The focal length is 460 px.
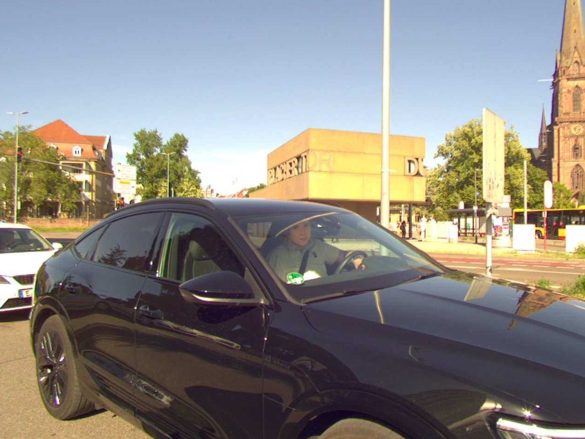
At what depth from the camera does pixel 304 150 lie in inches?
1263

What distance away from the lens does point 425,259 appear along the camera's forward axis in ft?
9.79

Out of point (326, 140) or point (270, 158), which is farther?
point (270, 158)

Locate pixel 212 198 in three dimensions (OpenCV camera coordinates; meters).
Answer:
(-0.51, -0.13, 3.02)

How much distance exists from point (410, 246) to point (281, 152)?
116 feet

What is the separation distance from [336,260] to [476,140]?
80.0 m

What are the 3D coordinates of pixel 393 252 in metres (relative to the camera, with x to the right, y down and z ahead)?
(0.69, 0.22, 3.11)

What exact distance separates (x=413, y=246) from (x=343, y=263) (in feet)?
2.08

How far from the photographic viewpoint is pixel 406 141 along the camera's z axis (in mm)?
33240

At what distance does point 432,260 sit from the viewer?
3.04 metres

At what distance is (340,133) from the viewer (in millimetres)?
31756

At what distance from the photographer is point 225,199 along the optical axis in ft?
10.2

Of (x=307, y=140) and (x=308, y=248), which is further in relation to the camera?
(x=307, y=140)

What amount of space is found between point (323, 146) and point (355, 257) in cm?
2830

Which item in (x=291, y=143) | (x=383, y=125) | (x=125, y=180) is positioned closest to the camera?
(x=383, y=125)

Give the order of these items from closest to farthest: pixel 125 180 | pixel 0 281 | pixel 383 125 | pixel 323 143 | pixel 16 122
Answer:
pixel 0 281 → pixel 383 125 → pixel 323 143 → pixel 125 180 → pixel 16 122

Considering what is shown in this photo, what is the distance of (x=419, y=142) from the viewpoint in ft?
110

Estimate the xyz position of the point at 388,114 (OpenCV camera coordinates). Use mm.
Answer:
(2047, -2156, 9616)

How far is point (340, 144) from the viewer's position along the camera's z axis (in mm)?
31800

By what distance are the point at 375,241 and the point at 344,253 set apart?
1.51ft

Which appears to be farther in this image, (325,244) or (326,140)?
(326,140)

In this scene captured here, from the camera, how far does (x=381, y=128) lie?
9672mm

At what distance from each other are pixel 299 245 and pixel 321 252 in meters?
0.28
